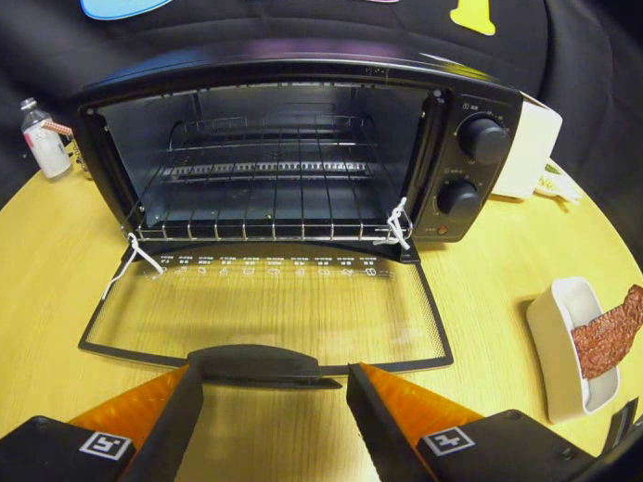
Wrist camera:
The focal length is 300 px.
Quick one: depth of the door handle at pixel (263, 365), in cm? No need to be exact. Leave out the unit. 20
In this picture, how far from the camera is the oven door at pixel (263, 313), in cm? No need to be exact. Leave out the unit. 24
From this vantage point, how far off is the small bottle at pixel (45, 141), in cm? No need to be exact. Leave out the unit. 32
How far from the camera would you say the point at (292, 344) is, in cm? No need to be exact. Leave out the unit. 22
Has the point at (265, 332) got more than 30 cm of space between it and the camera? no
